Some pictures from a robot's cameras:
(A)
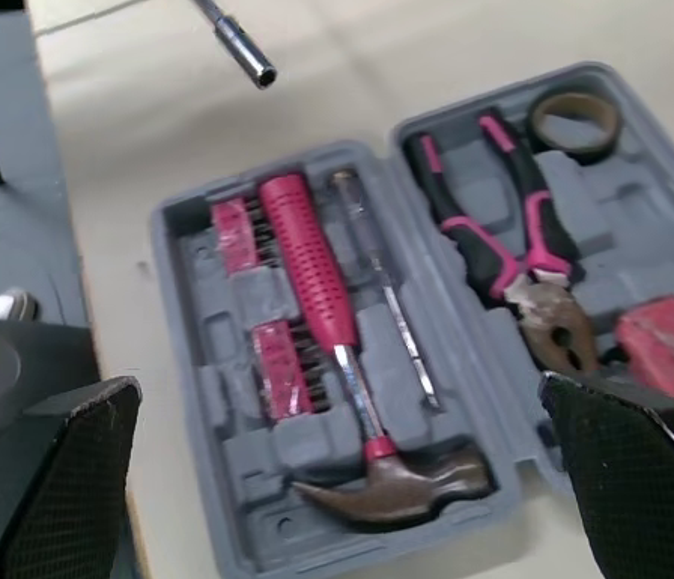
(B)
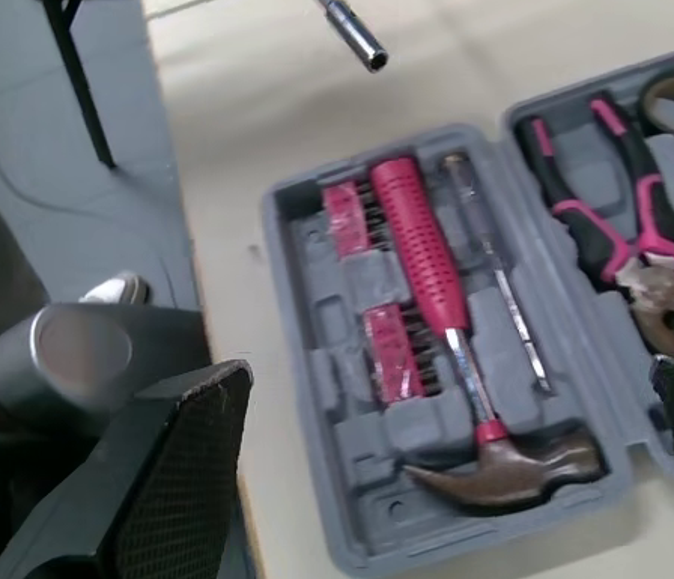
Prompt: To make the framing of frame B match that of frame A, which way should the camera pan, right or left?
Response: right

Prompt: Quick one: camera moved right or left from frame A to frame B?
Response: left

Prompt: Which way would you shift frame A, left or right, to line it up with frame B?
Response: right

